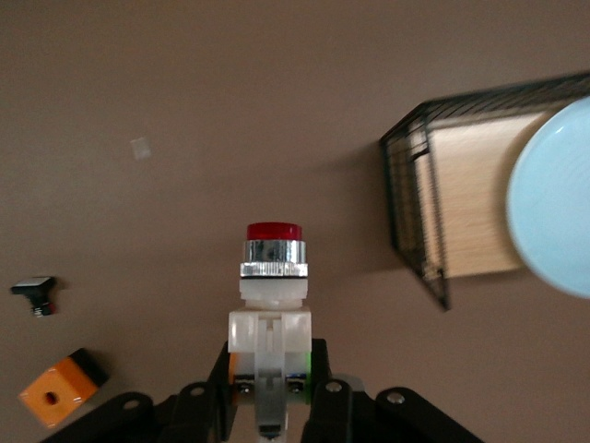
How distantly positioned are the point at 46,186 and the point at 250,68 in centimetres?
36.8

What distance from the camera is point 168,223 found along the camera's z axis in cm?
54.2

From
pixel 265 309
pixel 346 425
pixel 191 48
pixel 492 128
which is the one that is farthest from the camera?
pixel 191 48

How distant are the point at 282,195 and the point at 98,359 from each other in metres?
0.416

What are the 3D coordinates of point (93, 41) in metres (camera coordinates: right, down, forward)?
(-0.297, -0.266, 0.514)

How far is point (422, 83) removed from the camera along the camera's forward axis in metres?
0.475

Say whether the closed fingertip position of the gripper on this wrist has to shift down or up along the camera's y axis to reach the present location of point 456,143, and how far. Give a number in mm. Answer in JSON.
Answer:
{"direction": "up", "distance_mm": 139}

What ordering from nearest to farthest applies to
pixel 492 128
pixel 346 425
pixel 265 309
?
pixel 346 425, pixel 265 309, pixel 492 128

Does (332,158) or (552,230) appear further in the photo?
(332,158)

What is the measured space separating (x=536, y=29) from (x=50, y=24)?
66.9cm

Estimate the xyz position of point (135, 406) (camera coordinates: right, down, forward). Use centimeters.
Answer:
(-4.9, 5.4, 10.6)

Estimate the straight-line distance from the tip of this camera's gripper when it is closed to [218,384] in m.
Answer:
0.045

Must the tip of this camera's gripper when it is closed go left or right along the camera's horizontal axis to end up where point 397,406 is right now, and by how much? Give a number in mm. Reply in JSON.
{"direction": "right", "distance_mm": 40}

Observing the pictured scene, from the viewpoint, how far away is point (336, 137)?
498mm

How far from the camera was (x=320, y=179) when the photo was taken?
0.508 meters

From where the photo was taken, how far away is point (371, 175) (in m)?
0.500

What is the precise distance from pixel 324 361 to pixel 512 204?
0.272 m

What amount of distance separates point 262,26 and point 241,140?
0.515ft

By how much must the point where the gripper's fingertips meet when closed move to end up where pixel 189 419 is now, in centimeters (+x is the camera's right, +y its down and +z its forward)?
(-2.0, -0.9, -6.6)

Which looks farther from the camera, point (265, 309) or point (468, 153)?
point (468, 153)

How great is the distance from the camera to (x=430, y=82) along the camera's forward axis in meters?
0.474

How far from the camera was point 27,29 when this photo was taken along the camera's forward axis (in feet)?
1.711

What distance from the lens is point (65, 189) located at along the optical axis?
1.809 feet

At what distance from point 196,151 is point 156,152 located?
6.3 centimetres

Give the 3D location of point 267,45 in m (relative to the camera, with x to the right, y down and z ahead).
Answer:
(-0.041, -0.247, 0.489)

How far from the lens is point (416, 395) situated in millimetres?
111

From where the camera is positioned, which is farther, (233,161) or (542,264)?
(233,161)
